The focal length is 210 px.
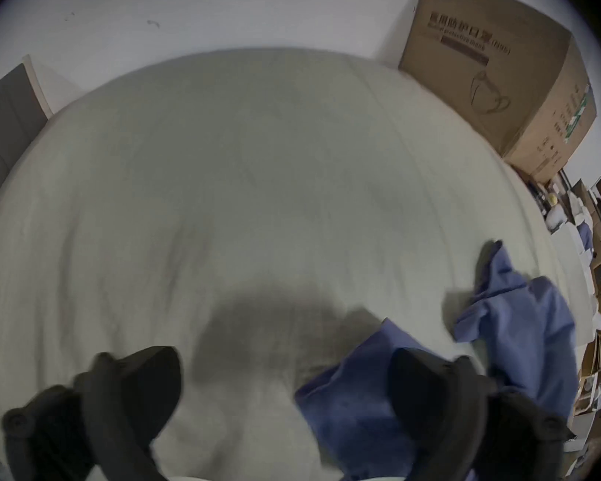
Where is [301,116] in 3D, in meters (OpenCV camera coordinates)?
(0.003, -0.155, 0.235)

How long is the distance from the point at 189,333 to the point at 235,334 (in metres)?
0.029

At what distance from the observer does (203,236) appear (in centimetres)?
13.9

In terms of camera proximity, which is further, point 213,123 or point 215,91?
point 215,91

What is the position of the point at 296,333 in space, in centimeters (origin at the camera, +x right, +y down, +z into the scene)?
(-0.2, 5.4, 11.6)

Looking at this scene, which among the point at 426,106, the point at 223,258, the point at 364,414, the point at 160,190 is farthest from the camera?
the point at 426,106

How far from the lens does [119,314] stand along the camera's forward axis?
101mm

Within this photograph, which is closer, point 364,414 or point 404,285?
point 364,414

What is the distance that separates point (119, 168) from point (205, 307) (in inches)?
7.57

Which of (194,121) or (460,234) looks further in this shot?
(194,121)

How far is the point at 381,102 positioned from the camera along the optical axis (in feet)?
1.024

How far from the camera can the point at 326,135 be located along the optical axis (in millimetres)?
220

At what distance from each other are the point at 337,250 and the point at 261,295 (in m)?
0.061

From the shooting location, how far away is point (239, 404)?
9.0 cm

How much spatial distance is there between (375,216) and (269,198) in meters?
0.088

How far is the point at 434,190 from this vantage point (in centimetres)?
20.2

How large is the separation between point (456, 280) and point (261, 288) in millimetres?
162

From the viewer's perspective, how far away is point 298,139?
0.683 ft

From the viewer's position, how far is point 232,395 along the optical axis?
92 mm

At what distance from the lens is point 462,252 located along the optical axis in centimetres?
16.5

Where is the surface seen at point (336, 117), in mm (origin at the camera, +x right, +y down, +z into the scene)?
(49, -163, 247)

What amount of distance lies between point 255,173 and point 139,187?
111mm

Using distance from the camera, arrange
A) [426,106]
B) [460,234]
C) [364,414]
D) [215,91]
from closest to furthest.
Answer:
[364,414] < [460,234] < [215,91] < [426,106]
